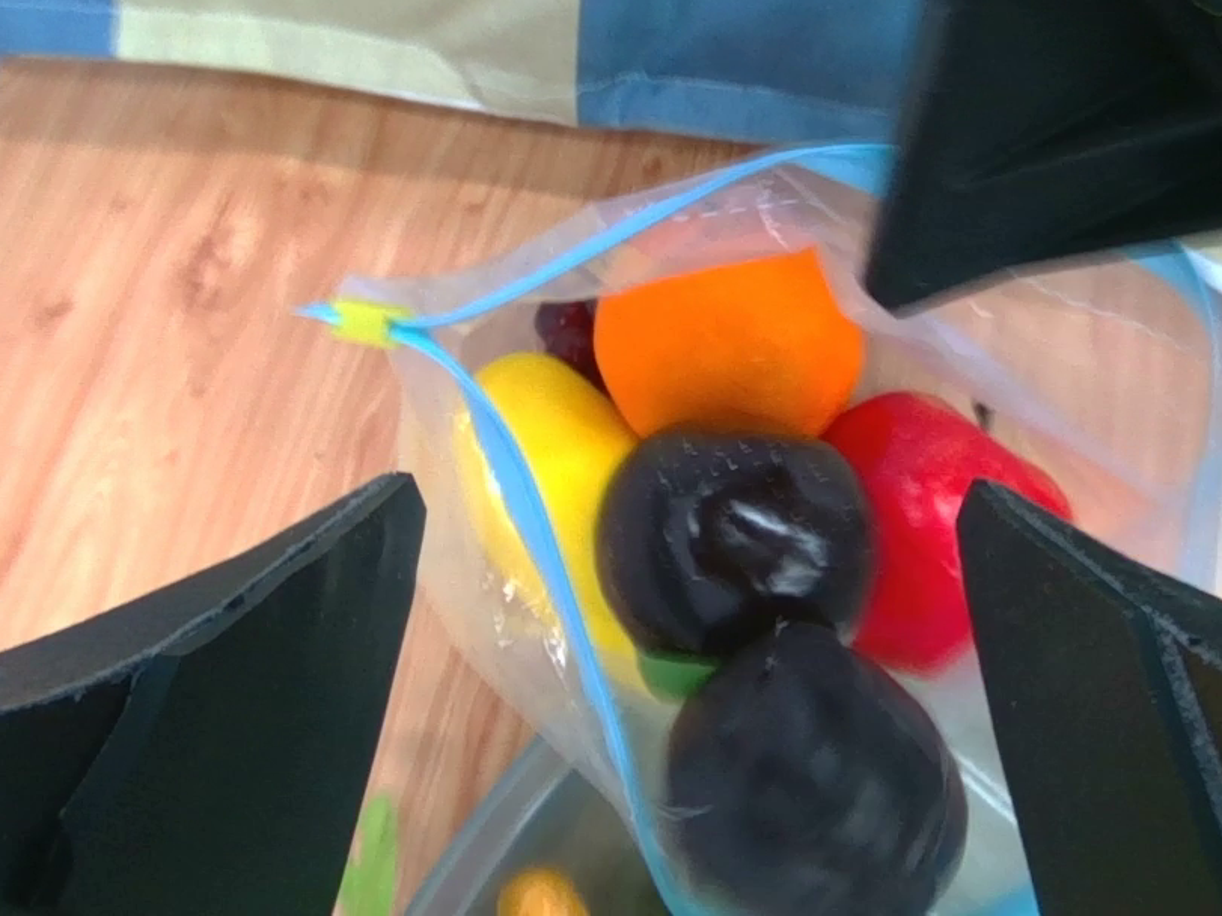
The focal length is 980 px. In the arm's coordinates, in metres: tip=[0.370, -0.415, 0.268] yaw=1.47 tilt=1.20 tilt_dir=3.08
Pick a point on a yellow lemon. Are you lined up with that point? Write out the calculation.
Yellow lemon: at (564, 421)
Going straight down, the gripper lands at: (716, 567)
Offset right in the image ≈ -0.045 m
Offset up in the image ≈ 0.046 m
Image right, in the arm's axes = (cos(yaw), sin(yaw)) = (cos(1.47), sin(1.47)) = (0.101, 0.995)
Image up, in the arm's axes = (-sin(yaw), cos(yaw)) = (-0.995, 0.101)
Move = offset right × image right + offset up × image up = -0.045 × (0.101, 0.995) + 0.046 × (-0.995, 0.101) = (-0.050, -0.040) m
Goal = tip + move = (0.370, -0.415) + (-0.050, -0.040) = (0.320, -0.455) m
Distance to move = √((-0.050)² + (-0.040)²) = 0.064 m
Lined up (within 0.02 m)? 0.064 ≥ 0.02, so no
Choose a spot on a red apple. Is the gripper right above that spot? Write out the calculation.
Red apple: at (918, 451)
Going straight down, the gripper lands at: (716, 567)
Offset right in the image ≈ 0.050 m
Offset up in the image ≈ 0.035 m
Image right, in the arm's axes = (cos(yaw), sin(yaw)) = (cos(1.47), sin(1.47)) = (0.101, 0.995)
Image up, in the arm's axes = (-sin(yaw), cos(yaw)) = (-0.995, 0.101)
Move = offset right × image right + offset up × image up = 0.050 × (0.101, 0.995) + 0.035 × (-0.995, 0.101) = (-0.030, 0.053) m
Goal = tip + move = (0.370, -0.415) + (-0.030, 0.053) = (0.340, -0.362) m
Distance to move = √((-0.030)² + 0.053²) = 0.061 m
Lined up (within 0.02 m)? 0.061 ≥ 0.02, so no
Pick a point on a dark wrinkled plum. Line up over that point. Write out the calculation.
Dark wrinkled plum: at (818, 805)
Going straight down, the gripper lands at: (716, 567)
Offset right in the image ≈ 0.020 m
Offset up in the image ≈ -0.045 m
Image right, in the arm's axes = (cos(yaw), sin(yaw)) = (cos(1.47), sin(1.47)) = (0.101, 0.995)
Image up, in the arm's axes = (-sin(yaw), cos(yaw)) = (-0.995, 0.101)
Move = offset right × image right + offset up × image up = 0.020 × (0.101, 0.995) + (-0.045) × (-0.995, 0.101) = (0.047, 0.015) m
Goal = tip + move = (0.370, -0.415) + (0.047, 0.015) = (0.417, -0.400) m
Distance to move = √(0.047² + 0.015²) = 0.049 m
Already lined up (within 0.02 m)? 0.049 ≥ 0.02, so no
